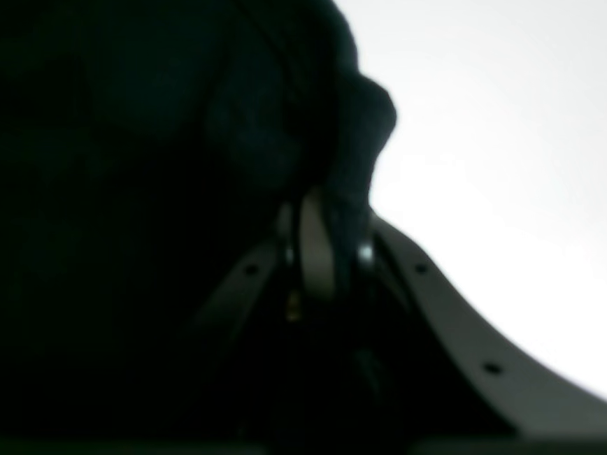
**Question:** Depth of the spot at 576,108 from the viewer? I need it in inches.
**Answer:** I'd say 5.2 inches.

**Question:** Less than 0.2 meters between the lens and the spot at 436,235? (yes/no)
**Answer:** yes

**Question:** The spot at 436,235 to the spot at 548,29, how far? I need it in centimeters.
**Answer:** My estimate is 9.0 centimeters.

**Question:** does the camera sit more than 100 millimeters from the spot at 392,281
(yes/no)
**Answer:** no

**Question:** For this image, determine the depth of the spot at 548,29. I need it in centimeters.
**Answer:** I'd estimate 13.7 centimeters.

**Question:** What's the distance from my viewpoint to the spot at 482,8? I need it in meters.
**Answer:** About 0.143 meters.

